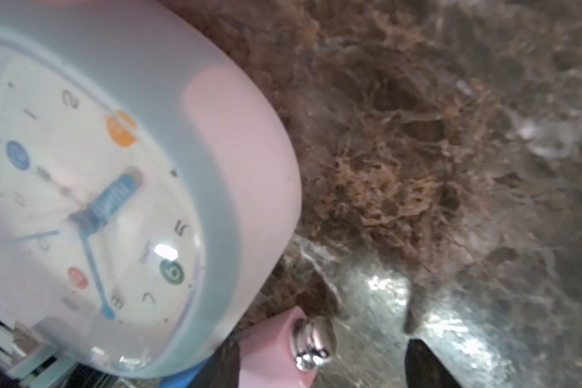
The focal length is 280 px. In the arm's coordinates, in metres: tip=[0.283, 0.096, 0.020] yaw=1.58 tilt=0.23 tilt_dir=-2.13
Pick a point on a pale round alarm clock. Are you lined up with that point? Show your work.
Pale round alarm clock: at (106, 187)
Where the gripper would land: (324, 353)
Gap right in the image: about -0.050 m
Gap up in the image: about 0.058 m
Image right, in the arm's axes = (cos(yaw), sin(yaw)) = (cos(1.58), sin(1.58)) = (-0.009, 1.000)
Image up, in the arm's axes = (-sin(yaw), cos(yaw)) = (-1.000, -0.009)
Move = gap right * image right + gap up * image up = -0.050 * (-0.009, 1.000) + 0.058 * (-1.000, -0.009) = (-0.058, -0.051) m
Goal = tip + move = (0.283, 0.096) + (-0.058, -0.051) = (0.225, 0.045) m
Distance to move = sqrt((-0.058)^2 + (-0.051)^2) = 0.077 m
Lined up (within 0.02 m)? 0.077 >= 0.02, so no
